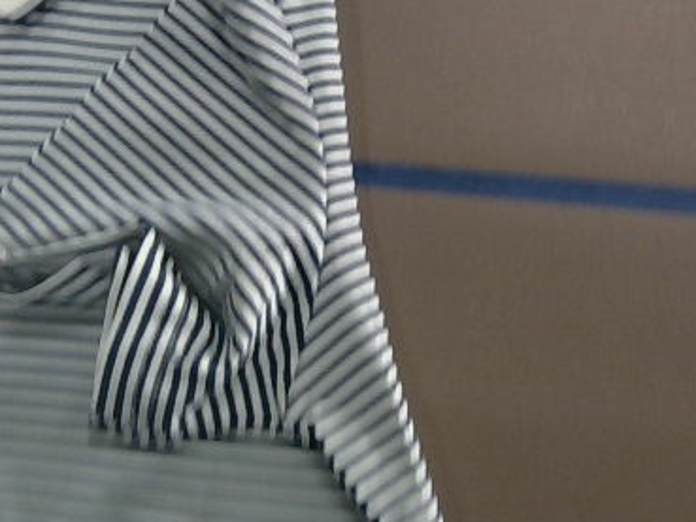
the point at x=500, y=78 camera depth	32.8 centimeters
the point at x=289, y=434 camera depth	31.1 centimeters
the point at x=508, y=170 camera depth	32.1 centimeters
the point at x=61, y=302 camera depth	32.8 centimeters
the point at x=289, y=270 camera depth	31.2 centimeters
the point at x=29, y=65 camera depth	35.1 centimeters
